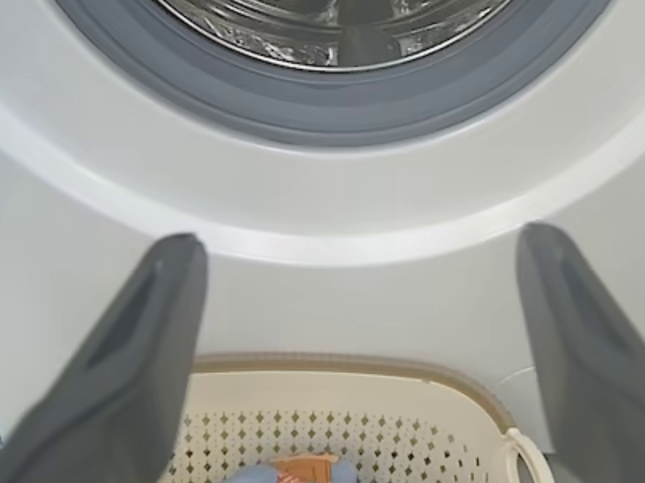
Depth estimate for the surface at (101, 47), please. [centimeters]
Approximately 42.9cm
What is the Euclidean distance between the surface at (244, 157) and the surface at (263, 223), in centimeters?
Approximately 4.9cm
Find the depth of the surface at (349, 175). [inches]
Approximately 19.2in
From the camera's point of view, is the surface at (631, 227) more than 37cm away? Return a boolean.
True
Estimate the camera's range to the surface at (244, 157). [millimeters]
Approximately 479mm
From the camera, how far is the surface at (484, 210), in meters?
Approximately 0.501m
